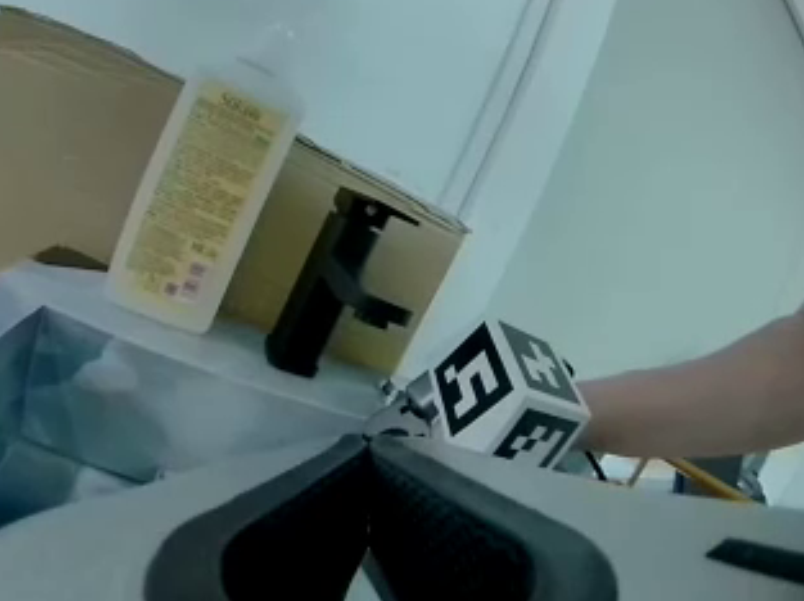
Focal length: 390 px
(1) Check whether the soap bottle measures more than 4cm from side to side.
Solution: Yes.
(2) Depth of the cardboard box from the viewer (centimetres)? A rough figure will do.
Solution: 33cm.
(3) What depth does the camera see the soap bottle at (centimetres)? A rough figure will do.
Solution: 29cm.
